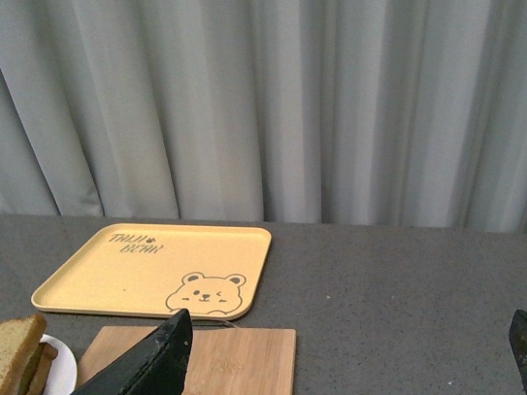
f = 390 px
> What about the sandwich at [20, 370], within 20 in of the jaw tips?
yes
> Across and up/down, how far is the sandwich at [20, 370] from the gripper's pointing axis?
left by 10.9 in, then down by 8.6 in
